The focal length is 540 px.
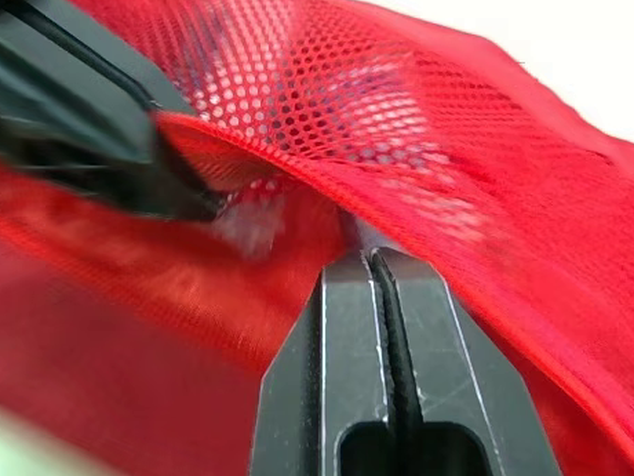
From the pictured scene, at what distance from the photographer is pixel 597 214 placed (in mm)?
143

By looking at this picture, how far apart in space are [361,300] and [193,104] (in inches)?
2.91

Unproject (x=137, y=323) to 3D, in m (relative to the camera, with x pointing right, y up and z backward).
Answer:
(-0.041, -0.019, -0.120)

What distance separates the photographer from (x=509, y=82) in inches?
6.82

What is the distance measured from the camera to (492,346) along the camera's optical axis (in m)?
0.07

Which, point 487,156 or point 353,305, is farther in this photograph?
point 487,156

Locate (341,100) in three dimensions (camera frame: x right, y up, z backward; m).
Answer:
(0.006, 0.035, -0.136)

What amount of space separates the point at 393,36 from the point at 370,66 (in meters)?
0.02

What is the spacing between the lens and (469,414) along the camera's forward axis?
58mm

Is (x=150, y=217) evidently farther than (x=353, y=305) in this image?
Yes

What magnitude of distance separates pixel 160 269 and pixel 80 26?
54 mm

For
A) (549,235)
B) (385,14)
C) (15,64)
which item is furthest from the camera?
(385,14)

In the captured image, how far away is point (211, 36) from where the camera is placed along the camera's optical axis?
0.14 m

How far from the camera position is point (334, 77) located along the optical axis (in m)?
0.14

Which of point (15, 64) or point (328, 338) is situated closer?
point (328, 338)

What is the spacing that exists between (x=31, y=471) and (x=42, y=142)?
0.219 feet

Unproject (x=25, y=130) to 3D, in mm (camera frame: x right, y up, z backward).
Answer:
(-58, 21, -105)

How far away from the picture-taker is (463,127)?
145 millimetres

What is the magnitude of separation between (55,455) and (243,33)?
0.11 m

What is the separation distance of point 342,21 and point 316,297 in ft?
0.36

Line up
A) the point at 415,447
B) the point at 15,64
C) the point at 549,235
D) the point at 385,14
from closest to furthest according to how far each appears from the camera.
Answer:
the point at 415,447
the point at 15,64
the point at 549,235
the point at 385,14

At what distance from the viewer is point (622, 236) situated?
14.1 cm

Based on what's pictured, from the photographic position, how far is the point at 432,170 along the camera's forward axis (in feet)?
0.43
